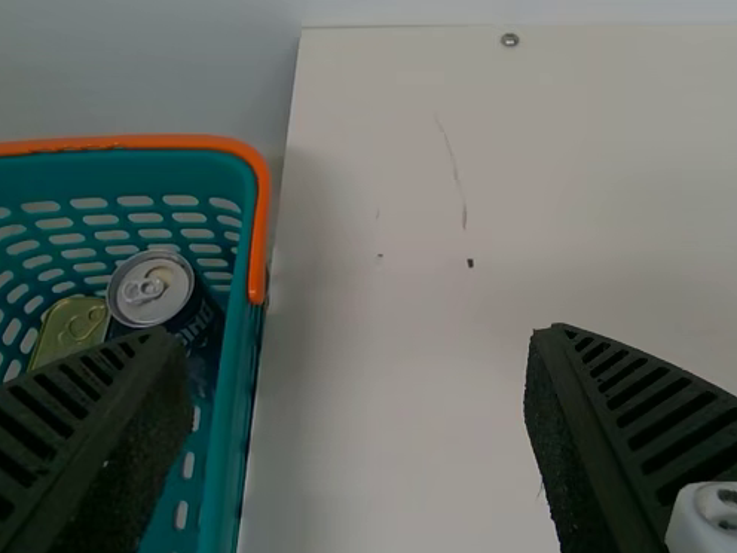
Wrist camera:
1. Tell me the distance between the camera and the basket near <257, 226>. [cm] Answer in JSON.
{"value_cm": 31.8}
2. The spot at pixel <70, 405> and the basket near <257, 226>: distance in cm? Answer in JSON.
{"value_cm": 22.7}
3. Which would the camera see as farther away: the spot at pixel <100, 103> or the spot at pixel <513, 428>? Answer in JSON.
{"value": "spot at pixel <100, 103>"}
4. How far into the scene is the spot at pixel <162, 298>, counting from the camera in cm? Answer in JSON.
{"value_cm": 36.2}
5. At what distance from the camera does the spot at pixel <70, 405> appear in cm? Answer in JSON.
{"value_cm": 9.6}
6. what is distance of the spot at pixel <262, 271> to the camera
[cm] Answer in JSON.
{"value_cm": 31.2}
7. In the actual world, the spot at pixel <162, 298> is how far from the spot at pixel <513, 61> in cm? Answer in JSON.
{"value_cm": 31.4}
